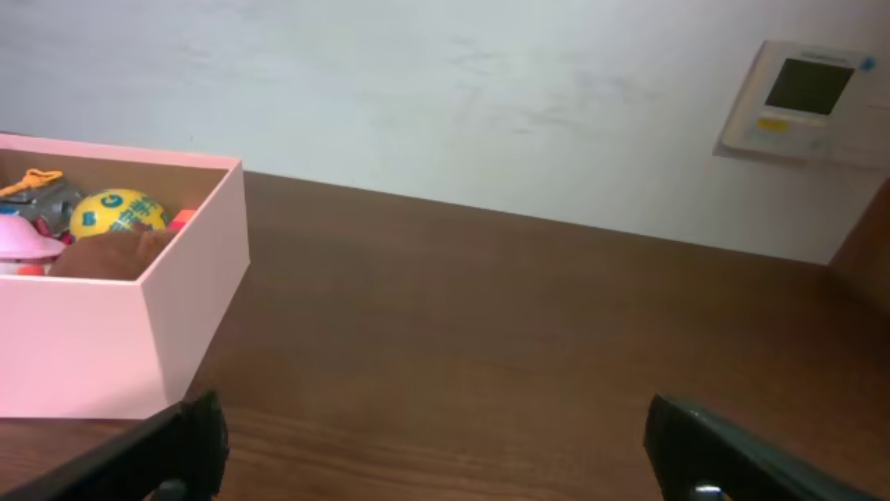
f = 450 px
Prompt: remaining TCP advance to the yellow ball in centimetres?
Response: 24.7 cm.

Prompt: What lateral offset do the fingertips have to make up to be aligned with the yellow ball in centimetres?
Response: Left: 25.3 cm.

